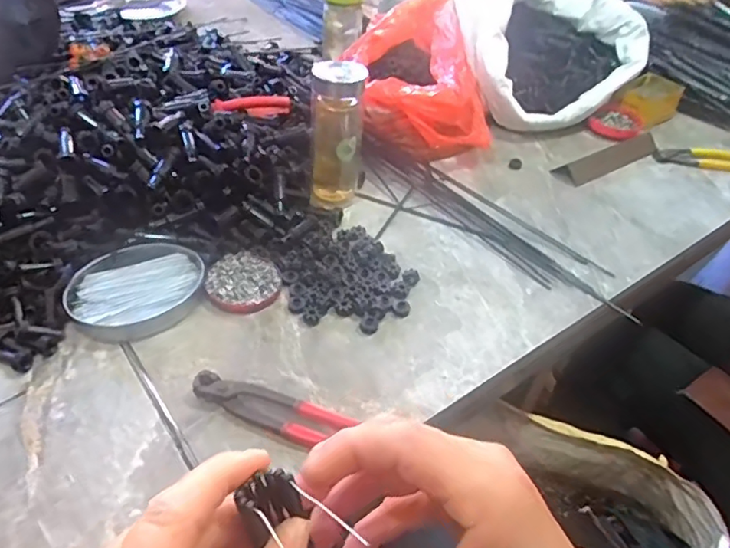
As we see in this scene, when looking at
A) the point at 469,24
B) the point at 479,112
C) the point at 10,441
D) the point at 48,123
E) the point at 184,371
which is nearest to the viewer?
the point at 10,441

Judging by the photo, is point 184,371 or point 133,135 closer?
point 184,371

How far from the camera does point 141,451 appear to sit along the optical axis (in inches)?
18.27

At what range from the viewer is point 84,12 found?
1.074 meters

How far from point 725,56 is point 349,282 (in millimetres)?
922

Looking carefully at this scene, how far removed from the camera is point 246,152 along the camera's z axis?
705 mm

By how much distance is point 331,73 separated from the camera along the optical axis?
64.6 centimetres

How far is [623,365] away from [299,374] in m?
0.503

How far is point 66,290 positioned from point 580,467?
24.06 inches

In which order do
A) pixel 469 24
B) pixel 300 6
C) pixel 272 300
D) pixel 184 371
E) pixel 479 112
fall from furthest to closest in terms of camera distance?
pixel 300 6
pixel 469 24
pixel 479 112
pixel 272 300
pixel 184 371

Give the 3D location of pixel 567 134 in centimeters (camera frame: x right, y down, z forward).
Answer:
(34.0, -23.5, 94.7)

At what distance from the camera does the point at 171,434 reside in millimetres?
477

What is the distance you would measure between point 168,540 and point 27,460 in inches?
13.86

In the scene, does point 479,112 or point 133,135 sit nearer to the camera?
point 133,135

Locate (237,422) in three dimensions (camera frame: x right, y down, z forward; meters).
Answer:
(-0.111, 0.129, 0.487)

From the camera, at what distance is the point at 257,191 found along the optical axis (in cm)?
69.1

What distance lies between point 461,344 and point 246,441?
0.776 feet

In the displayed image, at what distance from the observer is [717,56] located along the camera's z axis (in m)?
1.060

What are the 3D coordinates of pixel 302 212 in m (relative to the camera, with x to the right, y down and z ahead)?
(-0.078, -0.076, 0.695)

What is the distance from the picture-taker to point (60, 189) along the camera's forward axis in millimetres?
623

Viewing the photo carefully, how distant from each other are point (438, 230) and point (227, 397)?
35.6cm

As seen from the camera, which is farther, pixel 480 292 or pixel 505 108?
pixel 505 108

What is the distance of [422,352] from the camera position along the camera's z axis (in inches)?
22.43
